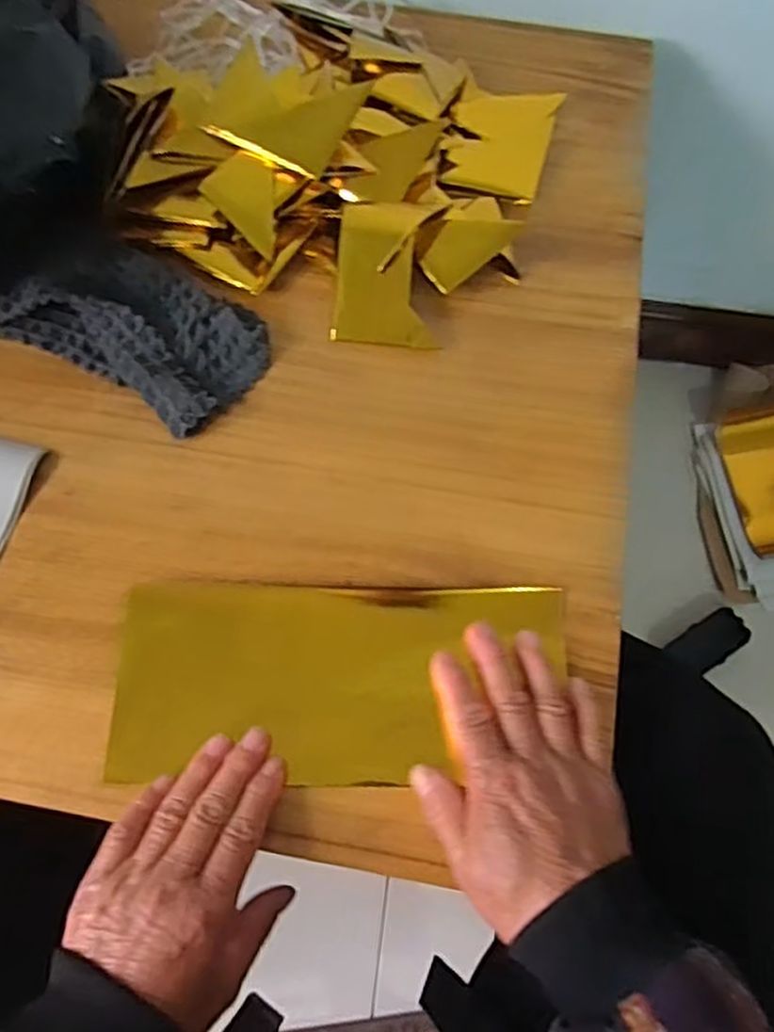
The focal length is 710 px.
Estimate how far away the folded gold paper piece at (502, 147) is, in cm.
54.8
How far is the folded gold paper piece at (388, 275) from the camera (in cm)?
48.7
